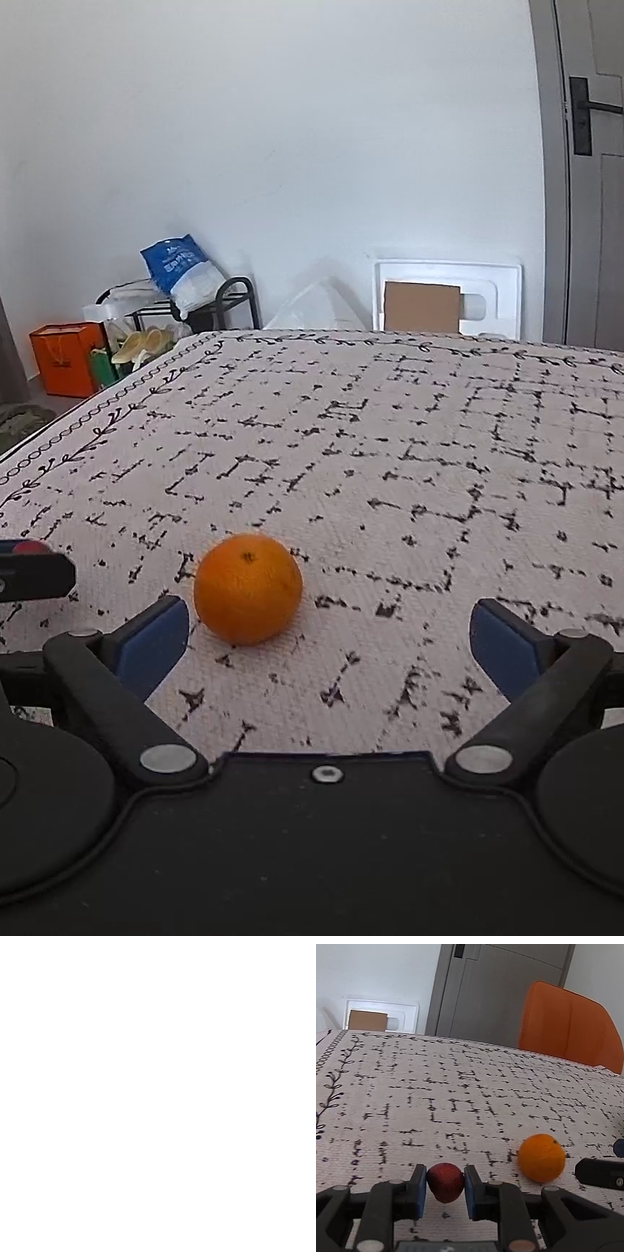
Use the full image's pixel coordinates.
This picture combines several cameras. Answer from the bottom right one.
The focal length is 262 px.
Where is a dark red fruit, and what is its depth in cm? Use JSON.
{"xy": [446, 1182], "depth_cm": 12.9}
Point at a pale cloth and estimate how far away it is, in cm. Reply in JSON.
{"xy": [435, 1093], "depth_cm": 28.2}
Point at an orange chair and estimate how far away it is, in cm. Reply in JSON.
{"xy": [570, 1026], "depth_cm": 77.8}
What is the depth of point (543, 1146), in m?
0.197
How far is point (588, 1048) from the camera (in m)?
0.796
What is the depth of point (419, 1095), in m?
0.274
